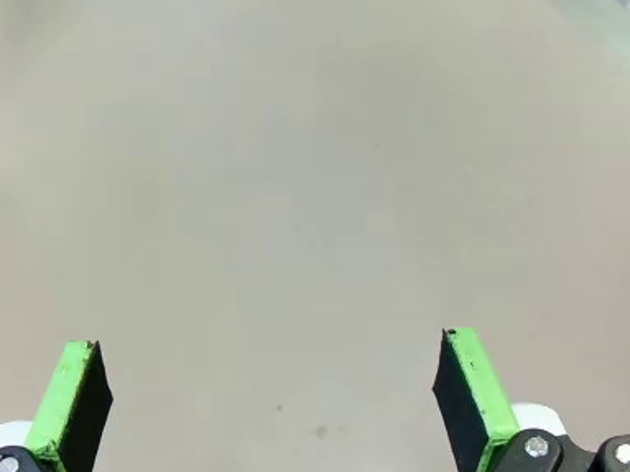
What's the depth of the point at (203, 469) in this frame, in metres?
approximately 0.295 m

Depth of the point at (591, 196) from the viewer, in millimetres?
approximately 354 mm

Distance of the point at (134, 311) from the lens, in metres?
approximately 0.356 m

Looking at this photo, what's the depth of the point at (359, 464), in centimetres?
approximately 28.7 cm

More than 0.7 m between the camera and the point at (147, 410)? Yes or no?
no

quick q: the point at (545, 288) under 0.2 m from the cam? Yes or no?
no

